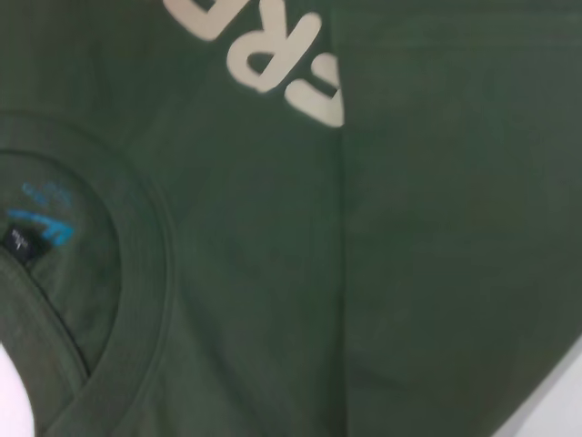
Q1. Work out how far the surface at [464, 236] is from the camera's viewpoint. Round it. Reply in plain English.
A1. As far as I can tell, the surface at [464, 236] is 10 inches from the camera.

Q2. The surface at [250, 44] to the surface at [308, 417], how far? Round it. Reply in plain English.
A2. Taking depth into account, the surface at [250, 44] and the surface at [308, 417] are 7 inches apart.

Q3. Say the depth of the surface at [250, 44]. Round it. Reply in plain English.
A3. The z-distance from the camera to the surface at [250, 44] is 11 inches.

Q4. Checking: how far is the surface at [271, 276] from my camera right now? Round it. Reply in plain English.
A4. The photo places the surface at [271, 276] at a depth of 10 inches.

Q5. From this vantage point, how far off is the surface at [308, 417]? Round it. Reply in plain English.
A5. From where the picture was taken, the surface at [308, 417] is about 10 inches away.

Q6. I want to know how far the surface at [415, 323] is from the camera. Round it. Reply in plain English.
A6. The scene depth at the surface at [415, 323] is 10 inches.

